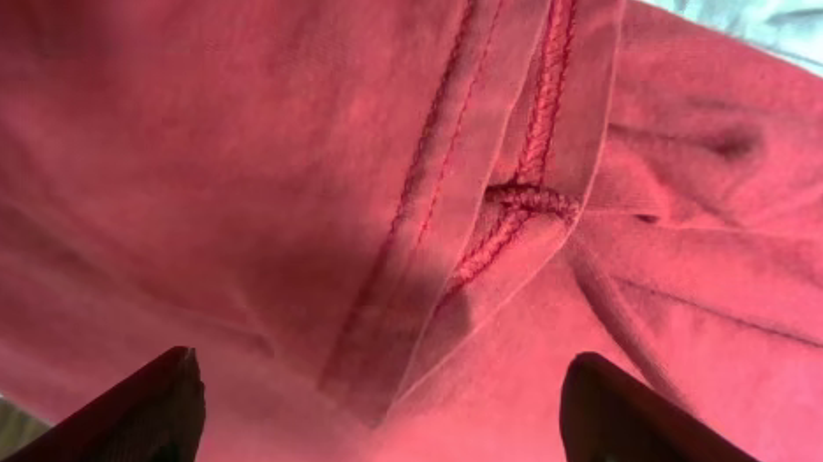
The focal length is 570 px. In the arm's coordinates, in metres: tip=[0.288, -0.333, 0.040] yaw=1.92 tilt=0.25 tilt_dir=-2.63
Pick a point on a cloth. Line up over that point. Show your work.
Cloth: at (233, 120)
Going straight down, the gripper lands at: (387, 305)
Gap right in the image: about -0.033 m
Gap up in the image: about 0.040 m
Image right, in the arm's axes = (cos(yaw), sin(yaw)) = (cos(1.92), sin(1.92)) = (-0.342, 0.940)
Image up, in the arm's axes = (-sin(yaw), cos(yaw)) = (-0.940, -0.342)
Move = gap right * image right + gap up * image up = -0.033 * (-0.342, 0.940) + 0.040 * (-0.940, -0.342) = (-0.026, -0.045) m
Target = tip + move = (0.288, -0.333) + (-0.026, -0.045) = (0.262, -0.378) m
Distance to move = sqrt((-0.026)^2 + (-0.045)^2) = 0.052 m
Already lined up (within 0.02 m)? 0.052 >= 0.02, so no
